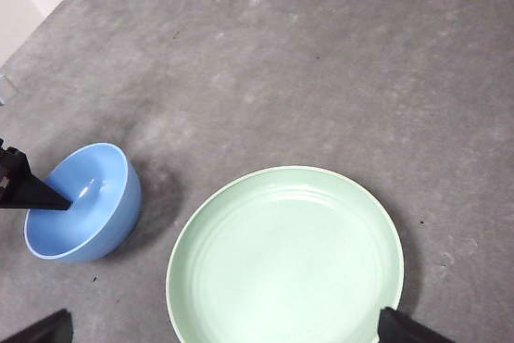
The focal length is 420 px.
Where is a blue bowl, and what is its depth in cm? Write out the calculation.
Position in the image: (83, 208)
Opposite edges: (59, 260), (118, 147)
Size in pixels = sqrt((118 - 59)^2 + (260 - 147)^2) = 127 px
Real size: about 13.8 cm
Depth = focal length * real size / size in pixels = 420 * 13.8 / 127 = 45.6 cm
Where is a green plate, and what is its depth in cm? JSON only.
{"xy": [286, 273], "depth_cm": 36.7}
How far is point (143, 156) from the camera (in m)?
0.51
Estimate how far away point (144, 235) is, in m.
0.45
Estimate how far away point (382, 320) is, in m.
0.12
